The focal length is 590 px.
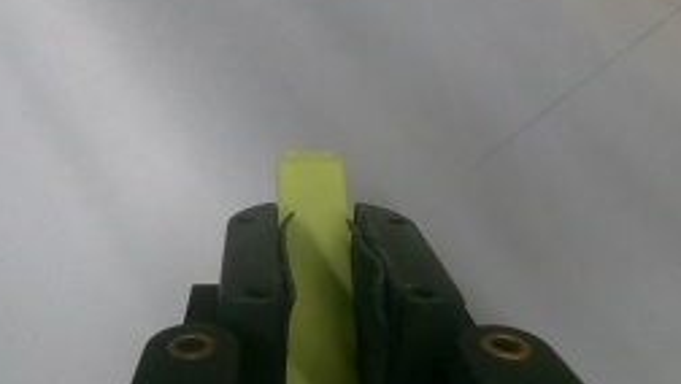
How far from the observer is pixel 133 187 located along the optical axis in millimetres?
177

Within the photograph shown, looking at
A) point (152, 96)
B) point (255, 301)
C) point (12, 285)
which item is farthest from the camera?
point (152, 96)

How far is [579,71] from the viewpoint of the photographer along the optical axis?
19.3 centimetres

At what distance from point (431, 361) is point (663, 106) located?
5.83 inches

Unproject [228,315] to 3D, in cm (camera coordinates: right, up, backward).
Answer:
(-1.4, -1.6, -7.3)

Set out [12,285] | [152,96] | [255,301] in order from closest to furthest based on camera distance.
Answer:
[255,301] < [12,285] < [152,96]

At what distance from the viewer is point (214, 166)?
180 mm

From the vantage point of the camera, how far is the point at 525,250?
173 mm

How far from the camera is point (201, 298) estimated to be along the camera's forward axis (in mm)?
82

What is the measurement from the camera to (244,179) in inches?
7.04

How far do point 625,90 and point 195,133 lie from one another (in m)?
0.13

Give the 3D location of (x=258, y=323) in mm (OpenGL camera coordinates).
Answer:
(-11, -17, -73)

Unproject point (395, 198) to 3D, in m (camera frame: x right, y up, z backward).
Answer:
(0.016, -0.002, -0.178)

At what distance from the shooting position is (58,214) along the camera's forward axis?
0.17 metres

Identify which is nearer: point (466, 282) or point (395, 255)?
point (395, 255)

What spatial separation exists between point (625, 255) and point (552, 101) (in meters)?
0.05

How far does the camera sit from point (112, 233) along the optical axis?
17.2cm

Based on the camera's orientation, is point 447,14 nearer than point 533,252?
No

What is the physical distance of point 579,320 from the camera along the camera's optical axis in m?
0.17

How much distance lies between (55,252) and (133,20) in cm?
8.3

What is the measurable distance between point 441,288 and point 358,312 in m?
0.02
